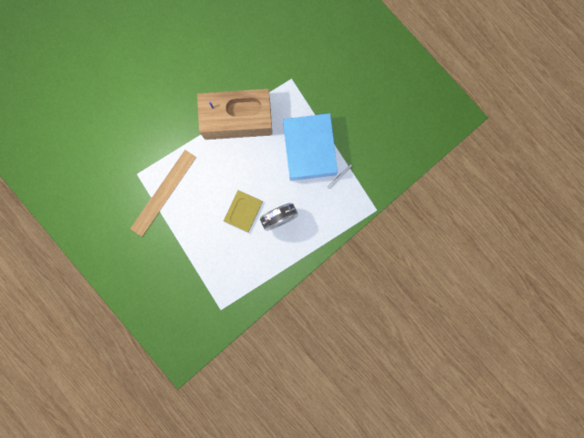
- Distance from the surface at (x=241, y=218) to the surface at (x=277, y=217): 0.117 m
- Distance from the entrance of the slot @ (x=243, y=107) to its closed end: 0.029 m
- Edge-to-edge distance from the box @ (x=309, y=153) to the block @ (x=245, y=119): 0.026 m
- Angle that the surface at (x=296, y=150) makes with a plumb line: 90 degrees
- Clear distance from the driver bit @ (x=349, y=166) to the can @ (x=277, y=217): 0.097 m
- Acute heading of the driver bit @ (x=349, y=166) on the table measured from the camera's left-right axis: 45 degrees
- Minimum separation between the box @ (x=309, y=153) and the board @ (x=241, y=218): 0.079 m
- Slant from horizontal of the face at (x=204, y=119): 0 degrees
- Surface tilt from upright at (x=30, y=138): 90 degrees
